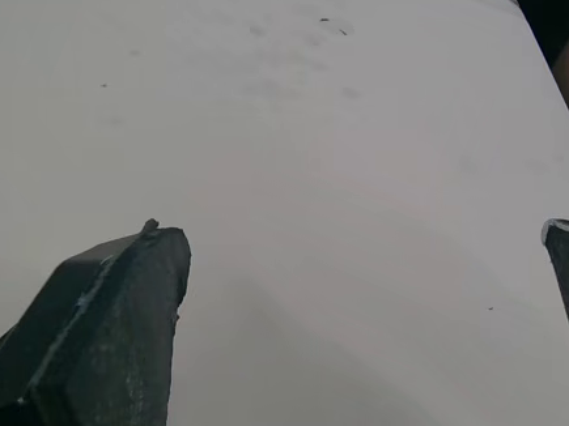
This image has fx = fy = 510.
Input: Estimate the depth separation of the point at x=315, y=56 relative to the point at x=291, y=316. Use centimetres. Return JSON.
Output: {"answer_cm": 12.9}
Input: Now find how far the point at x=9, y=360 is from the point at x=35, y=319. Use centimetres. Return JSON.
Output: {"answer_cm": 0.6}
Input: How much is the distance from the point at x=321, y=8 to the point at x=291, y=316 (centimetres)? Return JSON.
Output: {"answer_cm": 21.9}
